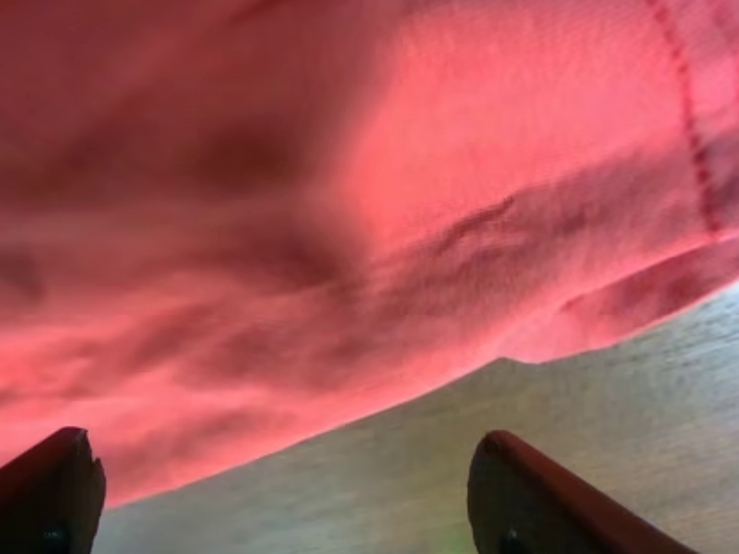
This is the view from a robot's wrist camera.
Range to the surface at (718, 67)?
112 mm
For the log: distance between the surface at (718, 67) and the surface at (234, 538)?
185 mm
Measure the surface at (721, 119) to the surface at (624, 38), straight line.
25 mm
What depth would a depth sensor at the camera report for the surface at (624, 38)?
109 mm
Under 400 mm from the camera, the surface at (234, 538)? Reply YES or NO.
YES
Can you tell me whether the surface at (721, 119) or the surface at (588, 437) is closer to the camera?
the surface at (721, 119)
As seen in the photo, which lies farther from the camera: the surface at (338, 252) or the surface at (139, 477)?
the surface at (139, 477)
How far is it from the surface at (588, 437) over to the surface at (139, 477)?
131 mm
